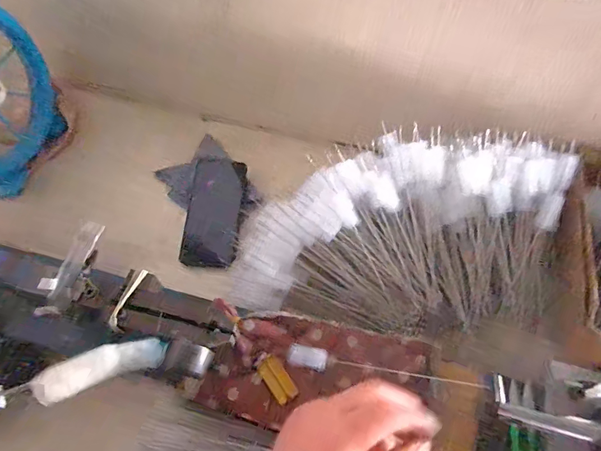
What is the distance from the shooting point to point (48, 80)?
2.063ft

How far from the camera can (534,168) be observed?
1.580 feet

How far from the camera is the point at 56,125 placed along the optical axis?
647mm

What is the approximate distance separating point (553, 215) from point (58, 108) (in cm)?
74.3

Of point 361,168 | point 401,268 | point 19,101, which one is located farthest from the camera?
point 19,101

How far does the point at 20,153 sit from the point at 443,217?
0.623 metres

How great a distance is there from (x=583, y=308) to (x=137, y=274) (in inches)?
18.72

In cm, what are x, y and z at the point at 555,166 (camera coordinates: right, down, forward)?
(31.4, -7.2, 49.5)

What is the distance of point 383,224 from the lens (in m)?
0.458

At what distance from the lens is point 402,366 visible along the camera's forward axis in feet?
1.414

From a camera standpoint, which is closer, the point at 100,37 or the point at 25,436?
the point at 25,436

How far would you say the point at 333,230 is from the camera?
435 mm

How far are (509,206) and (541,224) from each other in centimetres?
4.8

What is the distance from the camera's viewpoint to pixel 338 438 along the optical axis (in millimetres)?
251

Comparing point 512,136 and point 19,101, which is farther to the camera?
point 19,101

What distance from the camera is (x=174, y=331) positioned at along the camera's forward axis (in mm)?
340

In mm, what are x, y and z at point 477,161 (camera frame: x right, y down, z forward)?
(199, -72, 452)

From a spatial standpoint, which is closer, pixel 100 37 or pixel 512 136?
pixel 512 136

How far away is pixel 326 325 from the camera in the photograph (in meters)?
0.443

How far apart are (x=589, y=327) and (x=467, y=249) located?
0.480 feet

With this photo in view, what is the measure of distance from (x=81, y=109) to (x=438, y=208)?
60.2 cm

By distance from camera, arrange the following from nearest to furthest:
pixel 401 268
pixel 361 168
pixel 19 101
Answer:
pixel 361 168, pixel 401 268, pixel 19 101

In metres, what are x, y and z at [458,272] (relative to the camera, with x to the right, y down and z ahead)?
(0.192, 0.057, 0.487)
